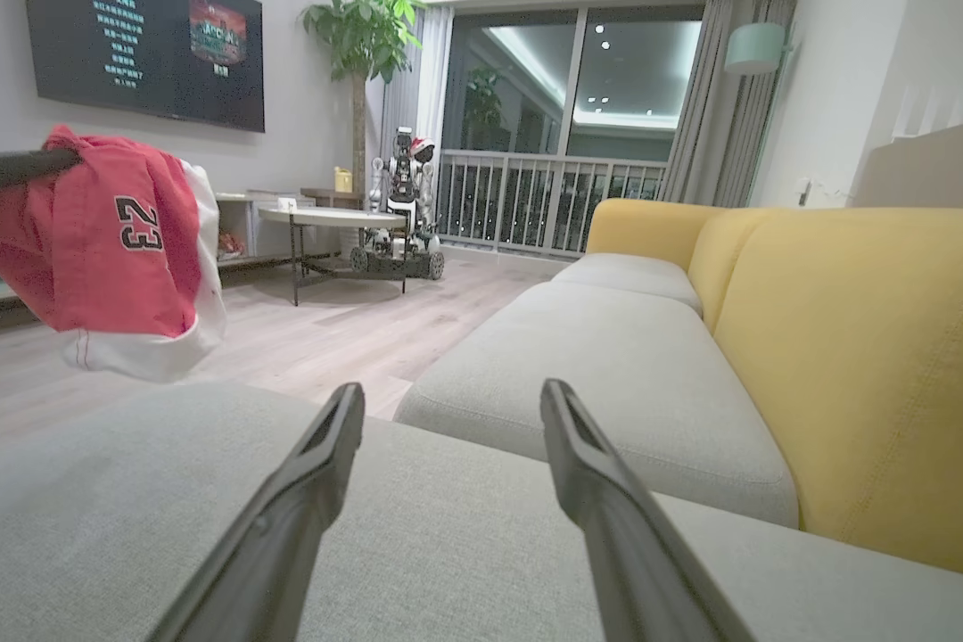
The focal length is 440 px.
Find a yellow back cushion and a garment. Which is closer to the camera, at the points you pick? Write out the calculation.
Yellow back cushion: at (867, 328), depth ≈ 51.9 cm
Garment: at (94, 237), depth ≈ 29.0 cm
Depths: 29.0 < 51.9
Closer to the camera: garment
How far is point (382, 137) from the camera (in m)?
3.738
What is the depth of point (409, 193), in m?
3.033
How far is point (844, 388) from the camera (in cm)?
53.6
